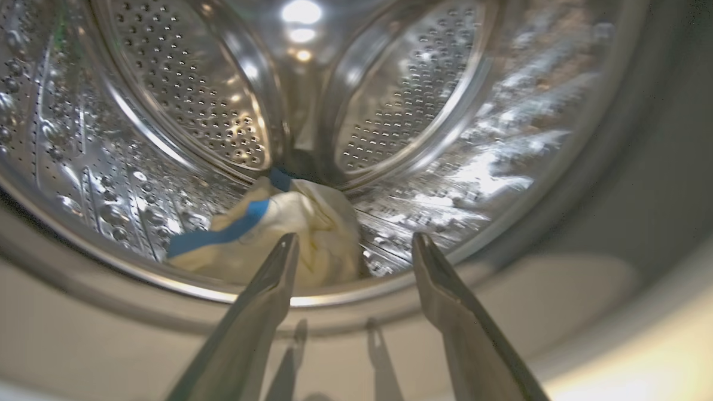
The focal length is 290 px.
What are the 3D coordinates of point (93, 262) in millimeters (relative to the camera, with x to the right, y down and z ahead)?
(-157, 37, 167)

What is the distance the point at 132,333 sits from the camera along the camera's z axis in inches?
5.97

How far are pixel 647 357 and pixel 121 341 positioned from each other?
27.2 centimetres

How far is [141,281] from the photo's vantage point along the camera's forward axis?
6.93 inches

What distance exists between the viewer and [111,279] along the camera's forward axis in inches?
6.60

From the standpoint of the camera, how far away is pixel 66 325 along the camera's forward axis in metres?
0.134

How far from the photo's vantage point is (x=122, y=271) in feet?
0.563

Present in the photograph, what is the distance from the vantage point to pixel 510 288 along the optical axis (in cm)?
13.9

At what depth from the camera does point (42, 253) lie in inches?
5.80

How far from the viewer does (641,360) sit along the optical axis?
0.467 ft

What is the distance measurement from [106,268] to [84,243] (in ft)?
0.064

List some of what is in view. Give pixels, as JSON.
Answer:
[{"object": "steel drum", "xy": [184, 97]}, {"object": "blue band", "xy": [249, 221]}]

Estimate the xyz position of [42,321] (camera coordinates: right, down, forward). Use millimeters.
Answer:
(-148, 57, 128)
